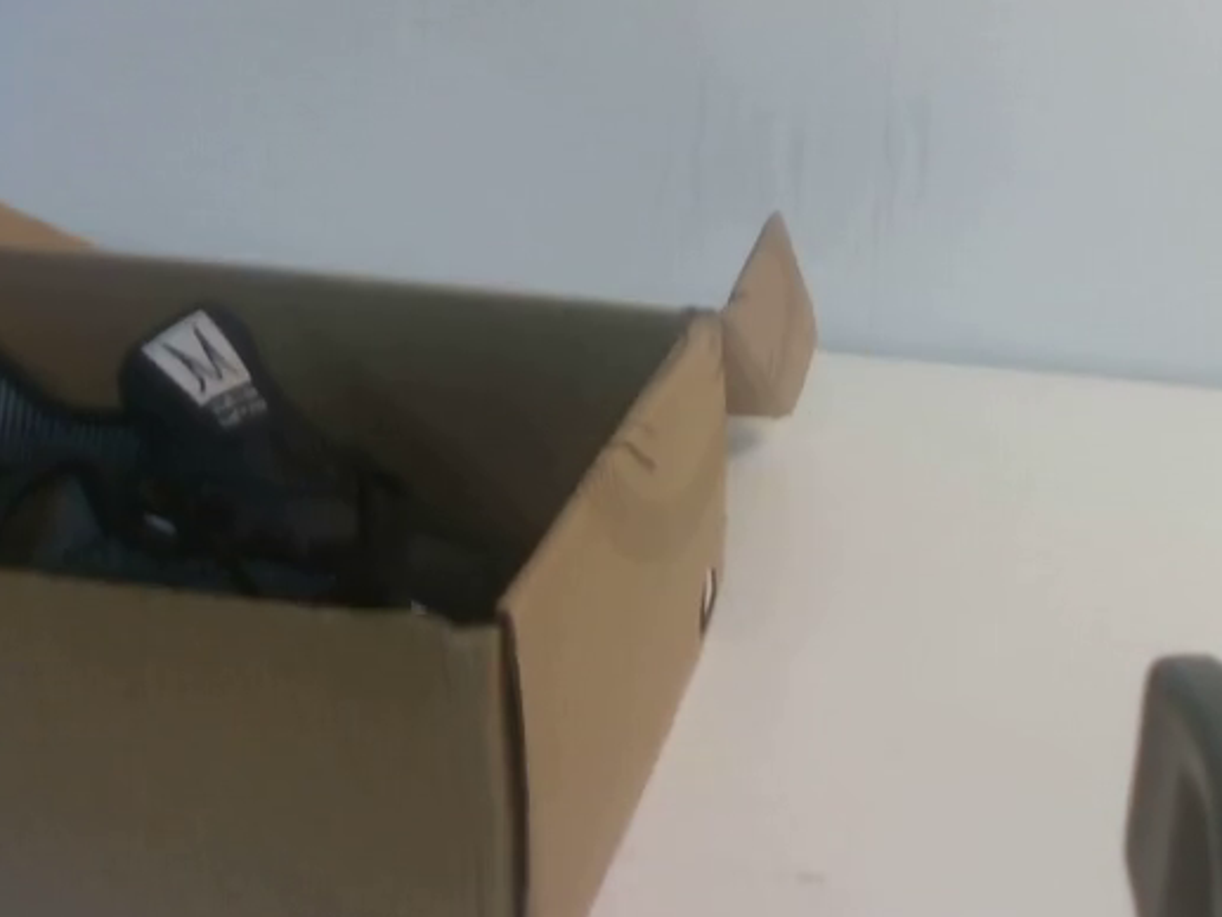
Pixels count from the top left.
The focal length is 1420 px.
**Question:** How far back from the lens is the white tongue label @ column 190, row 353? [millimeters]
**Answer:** 447

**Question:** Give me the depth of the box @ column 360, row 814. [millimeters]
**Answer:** 312

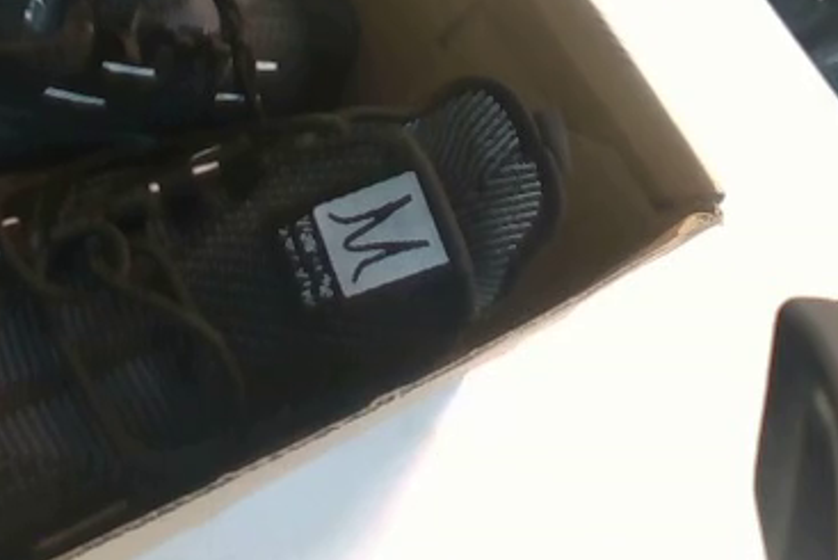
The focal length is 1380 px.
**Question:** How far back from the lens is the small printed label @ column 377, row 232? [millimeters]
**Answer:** 342

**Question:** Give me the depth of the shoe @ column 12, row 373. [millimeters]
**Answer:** 315

